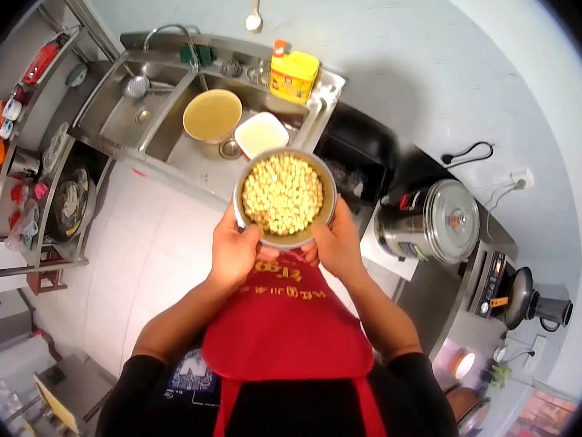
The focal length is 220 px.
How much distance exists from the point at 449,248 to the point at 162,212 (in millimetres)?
1690

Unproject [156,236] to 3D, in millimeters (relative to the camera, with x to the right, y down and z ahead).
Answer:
(-950, 118, 1372)

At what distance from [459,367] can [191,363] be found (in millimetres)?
1301

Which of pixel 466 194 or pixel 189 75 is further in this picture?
pixel 466 194

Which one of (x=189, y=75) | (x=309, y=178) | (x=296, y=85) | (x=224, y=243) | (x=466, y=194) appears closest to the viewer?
(x=224, y=243)

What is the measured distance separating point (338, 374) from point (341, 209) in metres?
0.233

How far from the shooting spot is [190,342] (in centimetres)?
27.0

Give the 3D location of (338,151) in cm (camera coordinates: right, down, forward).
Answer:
(27.4, -38.6, 122.2)

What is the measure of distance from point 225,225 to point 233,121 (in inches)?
26.32

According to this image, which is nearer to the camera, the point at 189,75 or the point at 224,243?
the point at 224,243

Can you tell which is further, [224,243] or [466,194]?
[466,194]

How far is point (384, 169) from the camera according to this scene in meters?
1.111

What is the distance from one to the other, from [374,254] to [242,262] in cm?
114.9

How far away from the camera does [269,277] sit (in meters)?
0.391

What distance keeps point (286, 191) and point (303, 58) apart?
47.1cm

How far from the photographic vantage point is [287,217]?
0.383 m

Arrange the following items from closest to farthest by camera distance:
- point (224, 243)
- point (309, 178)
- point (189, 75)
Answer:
point (224, 243) → point (309, 178) → point (189, 75)

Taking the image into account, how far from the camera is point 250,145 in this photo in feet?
2.791

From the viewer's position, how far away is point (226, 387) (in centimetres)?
16.3

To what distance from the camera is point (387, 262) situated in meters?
1.252

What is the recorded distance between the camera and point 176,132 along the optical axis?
819mm

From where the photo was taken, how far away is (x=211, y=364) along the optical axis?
0.187 m

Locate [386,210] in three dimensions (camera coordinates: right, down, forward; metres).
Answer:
(0.567, -0.055, 1.245)
